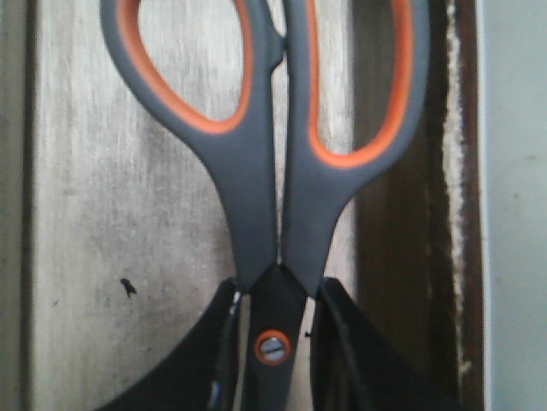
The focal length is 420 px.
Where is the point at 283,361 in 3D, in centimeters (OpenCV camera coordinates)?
(0.2, 4.7, 11.8)

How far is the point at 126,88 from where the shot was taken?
170mm

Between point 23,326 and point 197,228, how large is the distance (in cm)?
7.2

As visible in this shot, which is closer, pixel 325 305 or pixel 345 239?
pixel 325 305

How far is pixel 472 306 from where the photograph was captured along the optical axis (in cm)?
11.6

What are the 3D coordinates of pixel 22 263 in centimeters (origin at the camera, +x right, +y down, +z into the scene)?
(-9.3, 2.5, 15.5)

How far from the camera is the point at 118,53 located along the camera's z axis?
0.092 m

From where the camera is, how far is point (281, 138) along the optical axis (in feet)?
0.608

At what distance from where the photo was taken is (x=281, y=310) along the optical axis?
0.113 m

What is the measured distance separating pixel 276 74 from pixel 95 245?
0.341 feet

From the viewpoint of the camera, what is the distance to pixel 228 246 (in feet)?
0.596

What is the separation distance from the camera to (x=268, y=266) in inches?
4.22

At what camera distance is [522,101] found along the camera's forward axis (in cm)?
11.0

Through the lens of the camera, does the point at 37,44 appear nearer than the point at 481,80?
No

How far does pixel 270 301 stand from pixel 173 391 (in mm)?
46

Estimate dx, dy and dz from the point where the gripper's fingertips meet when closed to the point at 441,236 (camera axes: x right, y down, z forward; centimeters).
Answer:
(4.7, -2.0, 0.4)

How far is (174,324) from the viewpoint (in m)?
0.173

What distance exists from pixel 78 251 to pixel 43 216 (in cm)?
1.8

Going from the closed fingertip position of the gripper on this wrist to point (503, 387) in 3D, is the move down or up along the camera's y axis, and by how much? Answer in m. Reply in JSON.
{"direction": "down", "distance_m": 0.019}

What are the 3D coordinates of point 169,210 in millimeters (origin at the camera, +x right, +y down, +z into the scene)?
(-44, 6, 173)

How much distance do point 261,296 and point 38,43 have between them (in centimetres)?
13.0

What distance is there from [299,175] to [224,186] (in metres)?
0.018

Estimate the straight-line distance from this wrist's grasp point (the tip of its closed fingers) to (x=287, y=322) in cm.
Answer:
0.4

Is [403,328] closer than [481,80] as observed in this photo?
No

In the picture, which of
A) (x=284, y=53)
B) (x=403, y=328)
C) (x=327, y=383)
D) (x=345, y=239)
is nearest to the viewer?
(x=327, y=383)

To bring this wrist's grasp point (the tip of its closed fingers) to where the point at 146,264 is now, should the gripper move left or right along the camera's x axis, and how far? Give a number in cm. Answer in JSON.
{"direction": "left", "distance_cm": 5.3}

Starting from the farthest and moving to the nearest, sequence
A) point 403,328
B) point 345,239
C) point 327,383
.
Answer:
point 345,239 > point 403,328 > point 327,383
